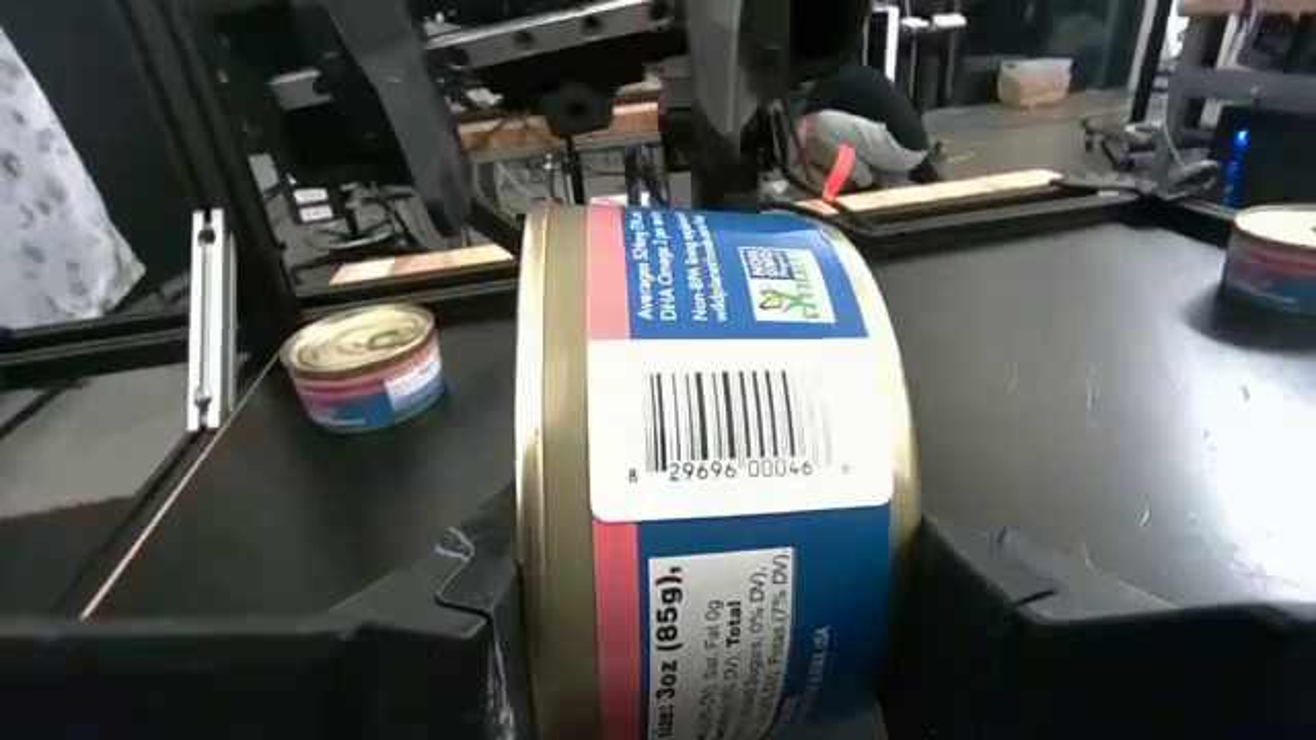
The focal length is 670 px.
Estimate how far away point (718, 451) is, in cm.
7.4
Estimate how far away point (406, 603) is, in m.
0.059
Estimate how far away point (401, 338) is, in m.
0.389
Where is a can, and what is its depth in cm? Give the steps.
Position in the image: (720, 479)
Opposite edges: (519, 472), (916, 472)
Apparent size = 916 − 519 = 397 px
Physical size ≈ 4.5 cm
Distance from the camera = focal length × physical size / apparent size = 670 × 4.5 / 397 = 7.6 cm
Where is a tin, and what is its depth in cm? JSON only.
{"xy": [1271, 239], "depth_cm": 39.4}
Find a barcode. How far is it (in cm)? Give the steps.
Position in the image: (728, 418)
Opposite edges: (644, 422), (827, 422)
Apparent size = 827 − 644 = 183 px
Physical size ≈ 2.1 cm
Distance from the camera = focal length × physical size / apparent size = 670 × 2.1 / 183 = 7.7 cm
